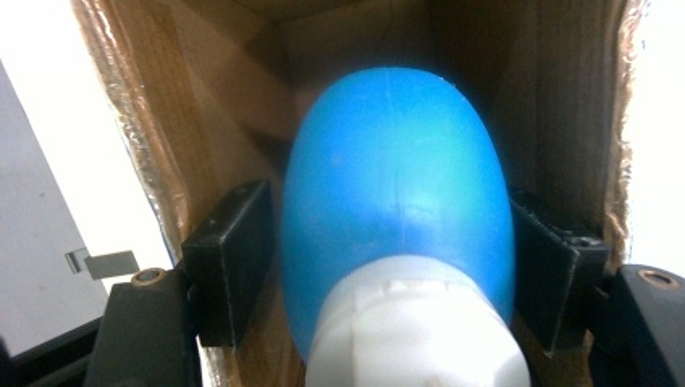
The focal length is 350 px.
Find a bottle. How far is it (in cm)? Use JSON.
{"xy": [398, 233], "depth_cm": 6.3}
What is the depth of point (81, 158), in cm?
26.9
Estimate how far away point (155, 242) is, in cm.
28.6
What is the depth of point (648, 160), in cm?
22.4
